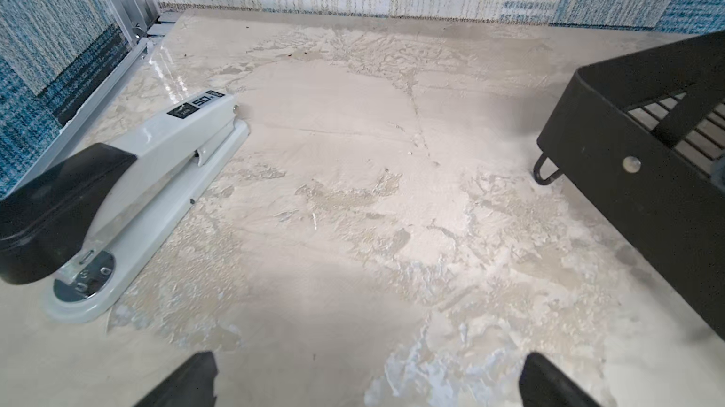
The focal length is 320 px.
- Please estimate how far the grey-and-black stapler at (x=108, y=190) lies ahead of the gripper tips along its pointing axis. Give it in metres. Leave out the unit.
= 0.077
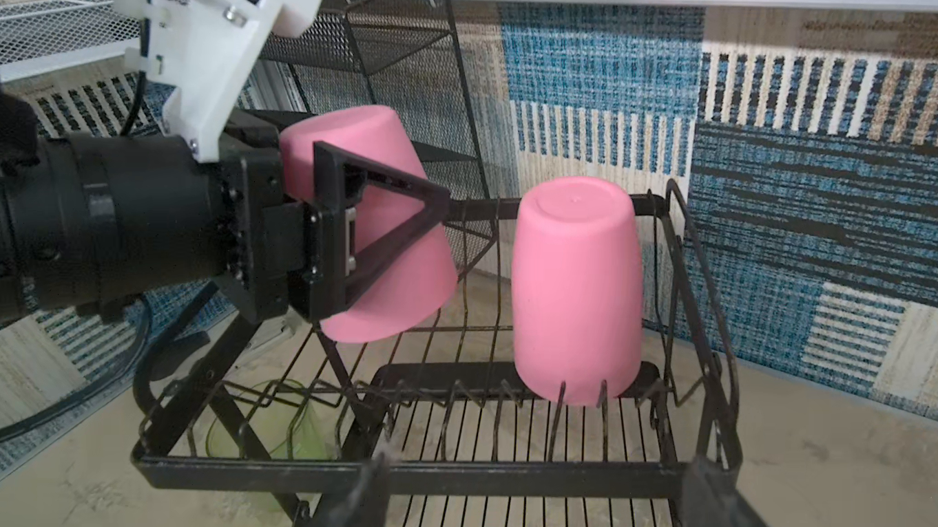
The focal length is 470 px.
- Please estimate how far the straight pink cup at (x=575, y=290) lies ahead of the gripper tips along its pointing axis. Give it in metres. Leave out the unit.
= 0.131
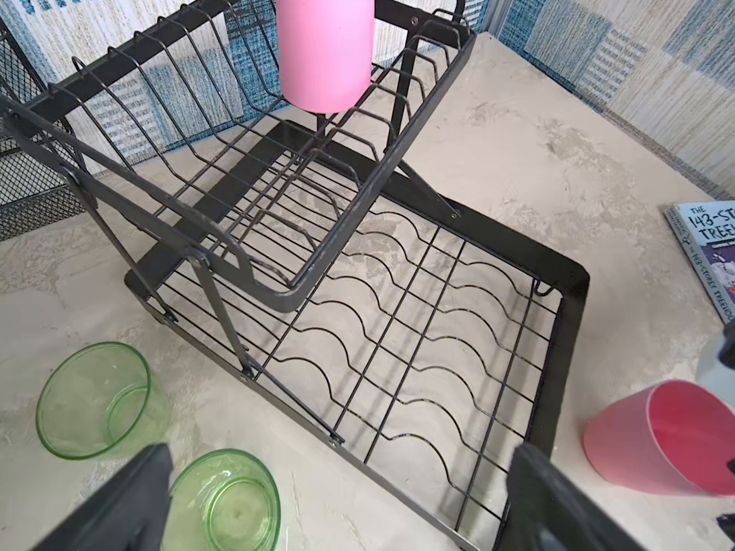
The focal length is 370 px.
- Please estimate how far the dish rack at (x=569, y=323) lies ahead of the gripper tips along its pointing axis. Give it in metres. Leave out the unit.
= 0.265
